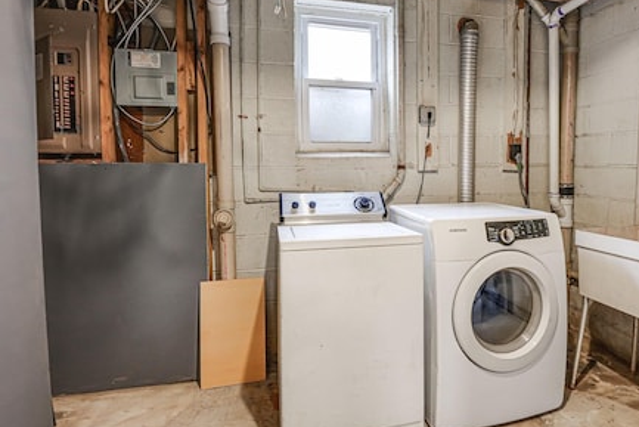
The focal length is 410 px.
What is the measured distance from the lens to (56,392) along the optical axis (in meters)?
2.32

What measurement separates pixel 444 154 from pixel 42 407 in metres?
2.30

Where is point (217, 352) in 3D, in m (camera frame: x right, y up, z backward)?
(-0.52, -0.73, -2.36)

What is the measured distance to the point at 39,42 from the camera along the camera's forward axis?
226 cm

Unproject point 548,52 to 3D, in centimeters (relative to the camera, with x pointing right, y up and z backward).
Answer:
(156, 109, -254)

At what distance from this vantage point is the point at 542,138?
264 cm

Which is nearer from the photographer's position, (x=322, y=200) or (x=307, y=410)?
(x=307, y=410)

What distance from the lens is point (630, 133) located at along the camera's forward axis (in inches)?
83.2

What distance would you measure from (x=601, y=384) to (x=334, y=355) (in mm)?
1516

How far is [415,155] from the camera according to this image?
8.40ft

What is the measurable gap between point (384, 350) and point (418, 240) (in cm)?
47

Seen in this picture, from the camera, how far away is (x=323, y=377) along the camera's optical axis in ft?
5.53

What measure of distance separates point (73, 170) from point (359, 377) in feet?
5.58

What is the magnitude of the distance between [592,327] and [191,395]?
240cm

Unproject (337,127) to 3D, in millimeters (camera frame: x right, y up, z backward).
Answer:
(125, 549, -2601)

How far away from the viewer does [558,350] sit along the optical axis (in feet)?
5.93

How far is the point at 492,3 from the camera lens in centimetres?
249

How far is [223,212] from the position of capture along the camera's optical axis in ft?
7.92

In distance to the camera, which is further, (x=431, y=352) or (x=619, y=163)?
(x=619, y=163)

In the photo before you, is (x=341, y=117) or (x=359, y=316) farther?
(x=341, y=117)

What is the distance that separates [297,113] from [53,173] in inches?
49.3
